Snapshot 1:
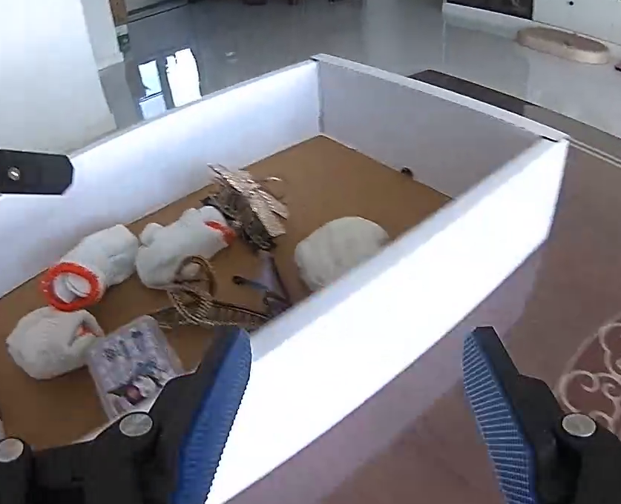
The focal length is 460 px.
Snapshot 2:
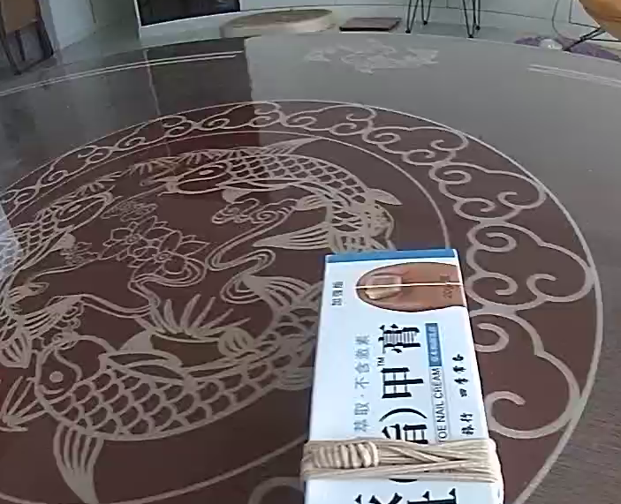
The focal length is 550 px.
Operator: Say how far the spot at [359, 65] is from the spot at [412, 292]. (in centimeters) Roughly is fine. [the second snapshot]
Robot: 31
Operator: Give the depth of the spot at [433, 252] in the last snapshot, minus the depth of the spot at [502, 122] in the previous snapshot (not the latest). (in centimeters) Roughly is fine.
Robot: -17
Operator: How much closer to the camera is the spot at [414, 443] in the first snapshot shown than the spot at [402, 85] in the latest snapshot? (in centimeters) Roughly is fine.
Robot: 11
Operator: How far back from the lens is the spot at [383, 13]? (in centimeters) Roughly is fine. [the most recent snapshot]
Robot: 269
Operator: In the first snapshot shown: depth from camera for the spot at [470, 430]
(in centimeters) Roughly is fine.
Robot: 24
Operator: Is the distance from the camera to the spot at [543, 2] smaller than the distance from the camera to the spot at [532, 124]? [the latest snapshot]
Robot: no
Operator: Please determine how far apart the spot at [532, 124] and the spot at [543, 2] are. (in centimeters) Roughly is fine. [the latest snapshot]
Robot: 248
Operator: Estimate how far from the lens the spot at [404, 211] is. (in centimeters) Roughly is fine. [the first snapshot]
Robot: 41
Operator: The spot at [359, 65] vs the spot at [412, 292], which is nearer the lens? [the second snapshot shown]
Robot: spot at [412, 292]
